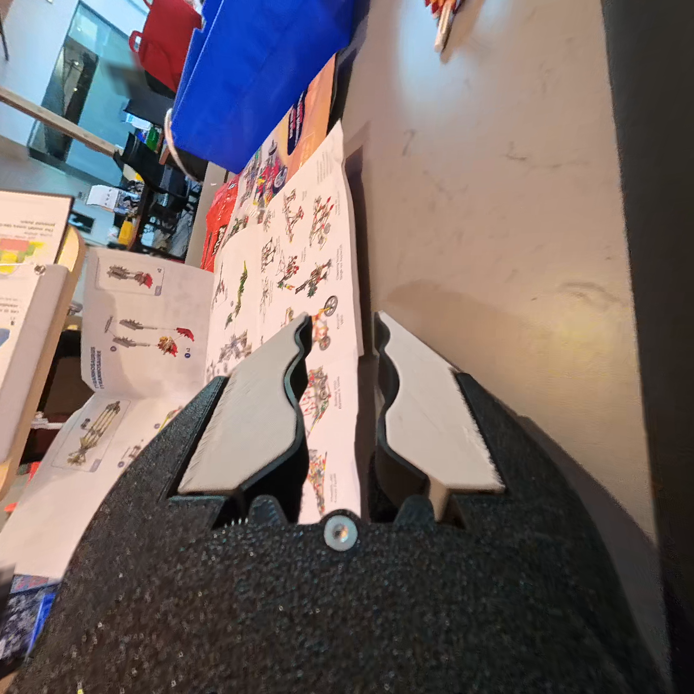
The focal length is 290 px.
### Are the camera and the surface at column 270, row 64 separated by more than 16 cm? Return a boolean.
True

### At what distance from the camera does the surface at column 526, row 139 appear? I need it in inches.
5.5 in

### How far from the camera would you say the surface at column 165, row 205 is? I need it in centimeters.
371.4 cm

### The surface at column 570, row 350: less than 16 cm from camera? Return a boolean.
True

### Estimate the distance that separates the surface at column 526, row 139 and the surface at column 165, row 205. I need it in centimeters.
462.8 cm

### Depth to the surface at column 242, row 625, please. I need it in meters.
0.041 m

